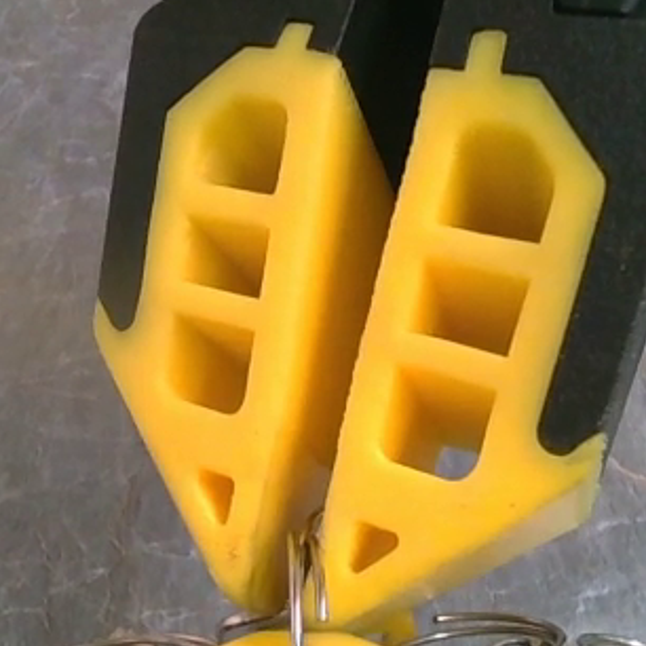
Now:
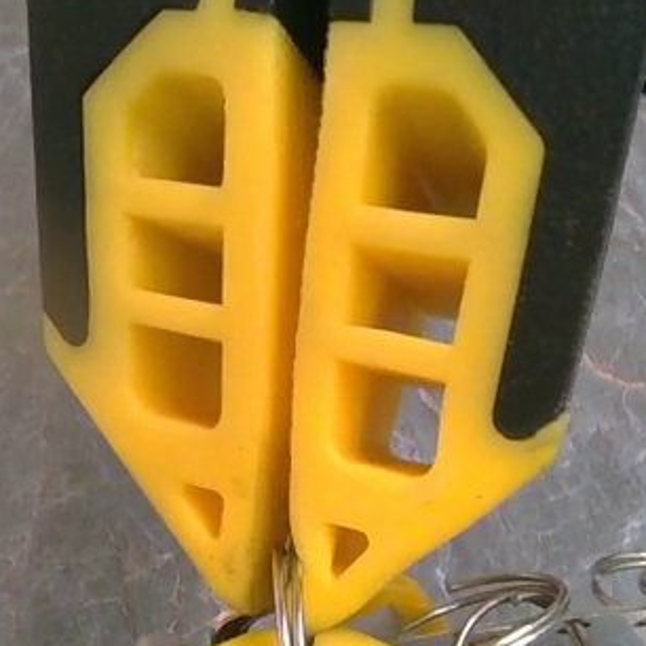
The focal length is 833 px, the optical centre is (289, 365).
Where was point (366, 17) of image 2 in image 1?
moved
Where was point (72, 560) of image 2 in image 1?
out of view
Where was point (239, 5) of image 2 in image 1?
moved
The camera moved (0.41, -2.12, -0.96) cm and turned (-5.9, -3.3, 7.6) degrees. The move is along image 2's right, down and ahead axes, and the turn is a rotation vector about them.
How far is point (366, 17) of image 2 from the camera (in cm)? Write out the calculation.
In image 1: it moved, so can't triangulate
Depth ≈ 7.0 cm
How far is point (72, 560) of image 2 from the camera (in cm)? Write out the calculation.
In image 1: out of view, so can't triangulate
Depth ≈ 29.8 cm
